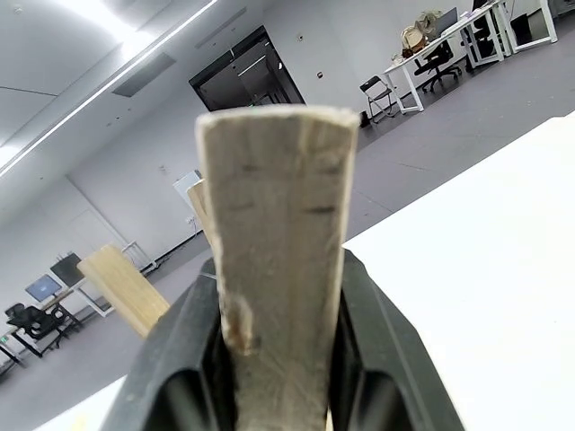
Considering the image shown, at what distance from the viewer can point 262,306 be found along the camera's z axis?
59mm

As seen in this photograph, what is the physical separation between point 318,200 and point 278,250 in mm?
13

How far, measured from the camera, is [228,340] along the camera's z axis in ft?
0.20

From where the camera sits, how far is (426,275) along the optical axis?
0.32 meters

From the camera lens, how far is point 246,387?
2.51 inches

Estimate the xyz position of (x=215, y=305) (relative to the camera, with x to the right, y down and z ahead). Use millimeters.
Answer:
(-16, 17, 63)

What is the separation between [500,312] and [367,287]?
241 millimetres

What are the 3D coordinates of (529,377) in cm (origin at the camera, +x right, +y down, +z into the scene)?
(16.8, 10.0, 18.5)

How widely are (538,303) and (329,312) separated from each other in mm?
259

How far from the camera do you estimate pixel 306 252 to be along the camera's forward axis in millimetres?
58

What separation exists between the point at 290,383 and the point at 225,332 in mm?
20

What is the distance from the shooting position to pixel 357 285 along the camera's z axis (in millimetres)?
67

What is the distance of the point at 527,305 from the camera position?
22.5cm

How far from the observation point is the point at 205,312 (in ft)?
0.20

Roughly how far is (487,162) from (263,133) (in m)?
0.52

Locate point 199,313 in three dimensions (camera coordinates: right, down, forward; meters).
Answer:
(-0.019, 0.018, 0.061)

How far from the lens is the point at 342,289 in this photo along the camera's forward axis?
0.218ft
